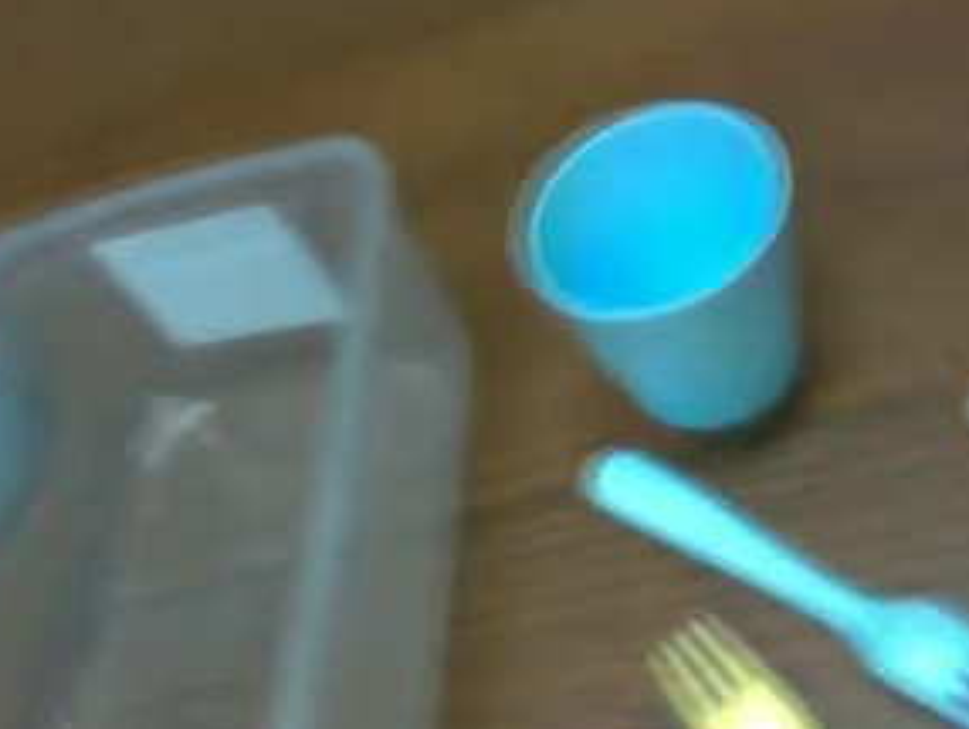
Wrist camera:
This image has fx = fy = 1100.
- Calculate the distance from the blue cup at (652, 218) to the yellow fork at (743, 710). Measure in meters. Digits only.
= 0.153
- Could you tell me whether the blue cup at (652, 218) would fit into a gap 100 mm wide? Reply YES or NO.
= YES.
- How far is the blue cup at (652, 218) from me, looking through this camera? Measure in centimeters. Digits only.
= 34.3
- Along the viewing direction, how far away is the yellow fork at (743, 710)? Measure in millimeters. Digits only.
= 308
